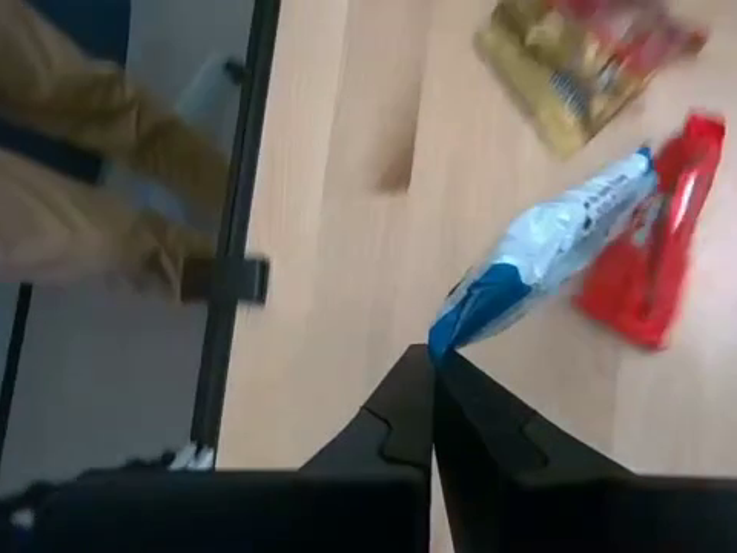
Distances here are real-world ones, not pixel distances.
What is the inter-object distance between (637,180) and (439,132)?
11.0 cm

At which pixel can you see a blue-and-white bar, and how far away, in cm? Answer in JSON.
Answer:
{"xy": [556, 248], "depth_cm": 9.6}

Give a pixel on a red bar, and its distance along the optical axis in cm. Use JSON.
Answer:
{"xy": [664, 248], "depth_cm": 16.5}

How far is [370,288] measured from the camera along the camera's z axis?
229 mm

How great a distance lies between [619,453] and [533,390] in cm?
3.7

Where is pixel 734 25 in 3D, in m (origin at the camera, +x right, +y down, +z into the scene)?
(0.131, -0.090, 0.171)

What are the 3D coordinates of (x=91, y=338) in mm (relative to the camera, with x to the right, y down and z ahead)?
(-526, 118, 958)

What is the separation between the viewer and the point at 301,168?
0.252 meters

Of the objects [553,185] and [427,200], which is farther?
[427,200]

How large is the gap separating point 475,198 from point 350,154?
0.067 metres

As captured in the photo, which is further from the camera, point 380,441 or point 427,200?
point 427,200

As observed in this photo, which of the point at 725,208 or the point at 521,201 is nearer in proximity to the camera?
the point at 725,208

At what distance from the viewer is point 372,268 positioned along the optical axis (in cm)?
22.9

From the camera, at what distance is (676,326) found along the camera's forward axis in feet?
0.563

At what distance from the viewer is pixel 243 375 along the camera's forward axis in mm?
258

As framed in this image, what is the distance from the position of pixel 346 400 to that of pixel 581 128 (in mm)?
153

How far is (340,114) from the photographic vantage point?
24.5 centimetres

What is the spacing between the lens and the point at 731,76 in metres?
0.170

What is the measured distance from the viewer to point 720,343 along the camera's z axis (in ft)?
0.541
